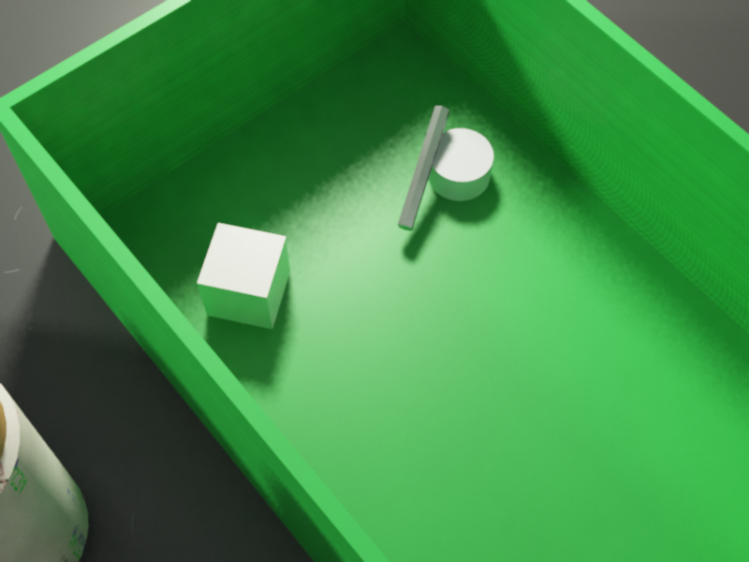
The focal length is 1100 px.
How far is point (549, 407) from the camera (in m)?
0.566
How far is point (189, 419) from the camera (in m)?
0.566
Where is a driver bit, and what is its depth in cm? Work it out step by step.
Position in the image: (423, 168)
Opposite edges: (404, 228), (443, 107)
Span in the image = √((443 - 404)² + (228 - 107)²) = 127 px
Physical span ≈ 7.3 cm
Depth = focal length · physical span / span in the image = 1100 · 7.3 / 127 = 63.2 cm
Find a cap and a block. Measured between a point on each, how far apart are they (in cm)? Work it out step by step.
Cap: pixel (462, 165), depth ≈ 61.3 cm
Block: pixel (244, 275), depth ≈ 56.1 cm
Gap across the image ≈ 13.0 cm
Depth gap = 61.3 - 56.1 = 5.2 cm
Distance = √(gap across the image² + depth gap²) = √(13.0² + 5.2²) = 14.0 cm
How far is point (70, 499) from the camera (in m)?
0.503
